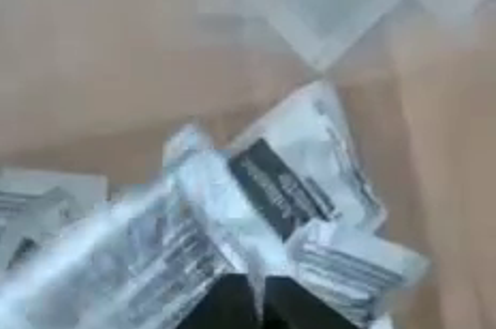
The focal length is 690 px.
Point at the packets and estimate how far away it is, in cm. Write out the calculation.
Location: (315, 214)
Endpoints: (248, 196), (356, 151)
Apparent size = √((356 − 248)² + (196 − 151)²) = 117 px
Real size ≈ 3.7 cm
Distance = focal length × real size ÷ apparent size = 690 × 3.7 ÷ 117 = 21.8 cm
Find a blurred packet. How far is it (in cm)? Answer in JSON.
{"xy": [122, 244], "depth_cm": 21.4}
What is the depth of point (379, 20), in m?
0.240
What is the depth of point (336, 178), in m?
0.214
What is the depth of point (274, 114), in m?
0.222
